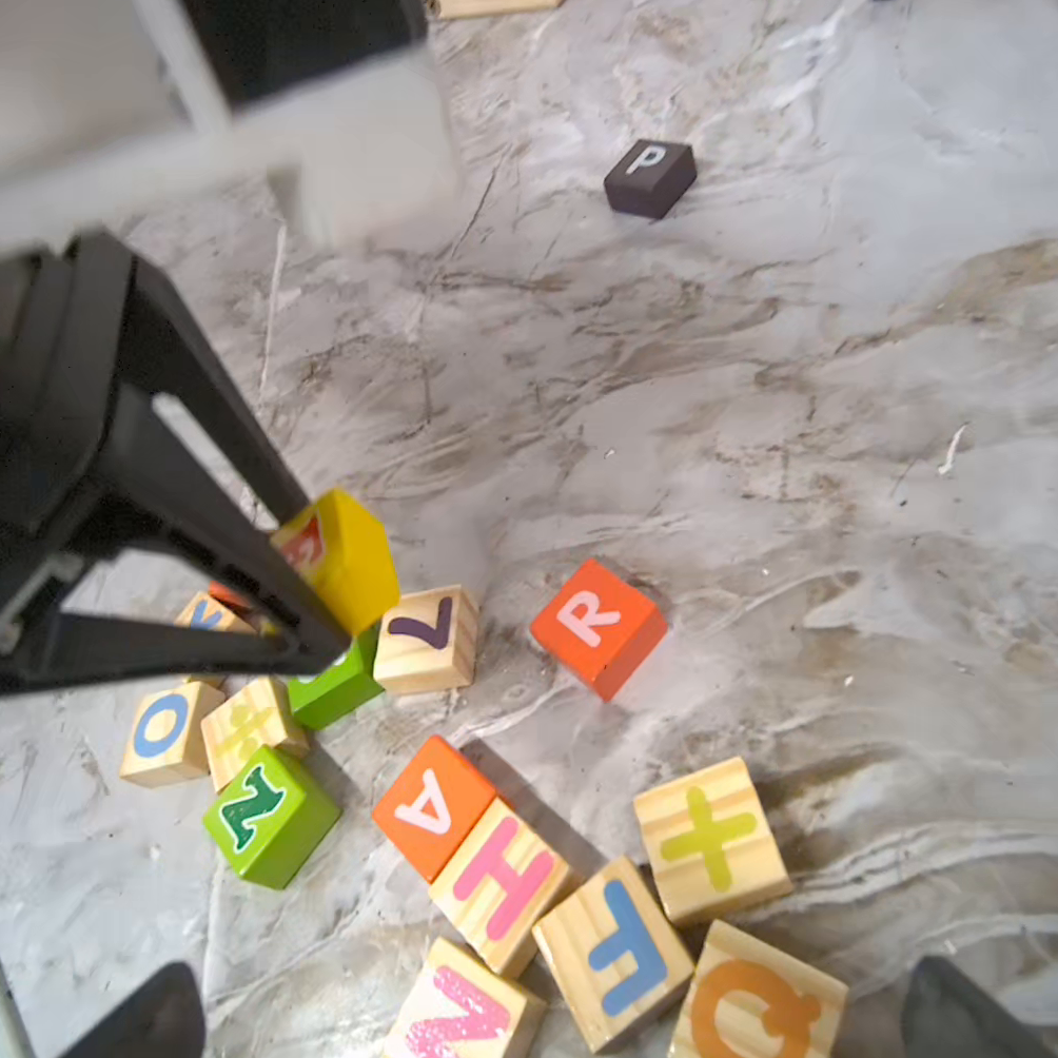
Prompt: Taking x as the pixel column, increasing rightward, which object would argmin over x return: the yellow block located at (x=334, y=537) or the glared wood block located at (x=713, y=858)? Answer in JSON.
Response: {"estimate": "the yellow block"}

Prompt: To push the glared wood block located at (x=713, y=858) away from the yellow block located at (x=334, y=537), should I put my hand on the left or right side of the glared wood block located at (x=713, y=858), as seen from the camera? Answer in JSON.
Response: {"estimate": "left"}

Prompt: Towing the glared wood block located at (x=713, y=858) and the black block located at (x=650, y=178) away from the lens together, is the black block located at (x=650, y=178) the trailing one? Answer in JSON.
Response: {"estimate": "no"}

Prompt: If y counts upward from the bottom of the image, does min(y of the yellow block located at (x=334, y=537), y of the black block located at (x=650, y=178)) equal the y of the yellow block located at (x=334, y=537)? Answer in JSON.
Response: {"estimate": "yes"}

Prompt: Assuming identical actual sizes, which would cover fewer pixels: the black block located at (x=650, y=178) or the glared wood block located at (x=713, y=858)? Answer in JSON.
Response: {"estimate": "the black block"}

